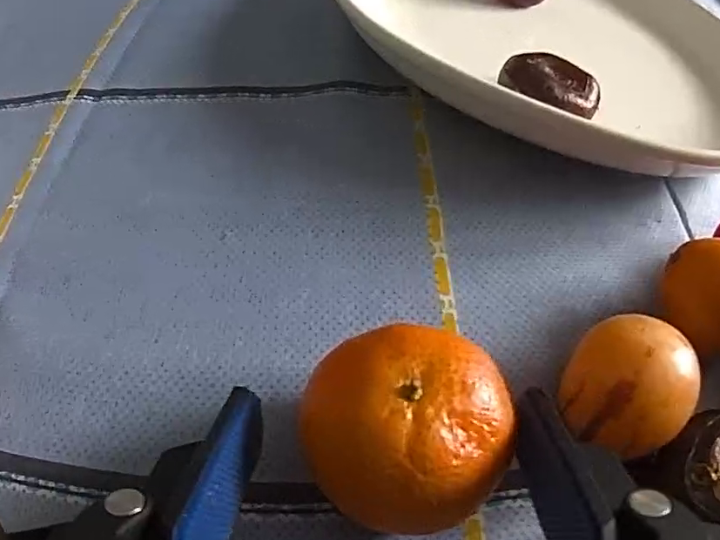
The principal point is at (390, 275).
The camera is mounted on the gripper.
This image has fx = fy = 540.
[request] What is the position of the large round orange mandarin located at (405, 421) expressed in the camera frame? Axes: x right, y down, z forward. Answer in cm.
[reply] [0.4, 2.9, 9.6]
